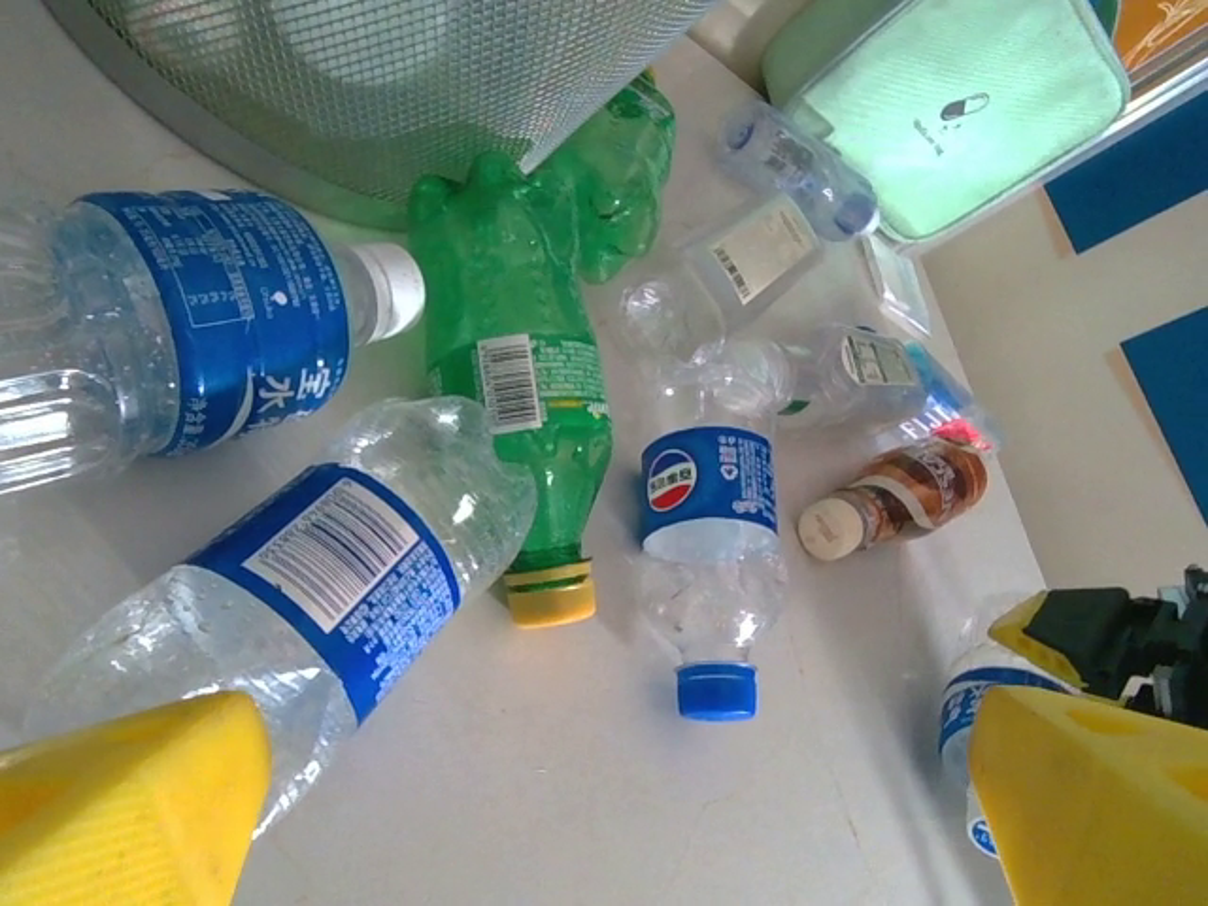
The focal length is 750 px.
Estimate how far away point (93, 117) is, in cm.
22.9
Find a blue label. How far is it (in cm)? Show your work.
Pixel: (336, 555)
Edge pixels: (267, 504), (421, 648)
Size in the image = sqrt((421 - 267)^2 + (648 - 504)^2) = 211 px
True size ≈ 5.1 cm
Depth = focal length * true size / size in the image = 750 * 5.1 / 211 = 18.1 cm
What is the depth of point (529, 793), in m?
0.242
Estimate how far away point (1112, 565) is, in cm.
71.6
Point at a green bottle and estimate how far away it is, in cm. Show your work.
Pixel: (493, 244)
Edge pixels: (480, 157), (556, 622)
Size in the image = sqrt((556 - 480)^2 + (622 - 157)^2) = 471 px
True size ≈ 16.1 cm
Depth = focal length * true size / size in the image = 750 * 16.1 / 471 = 25.6 cm
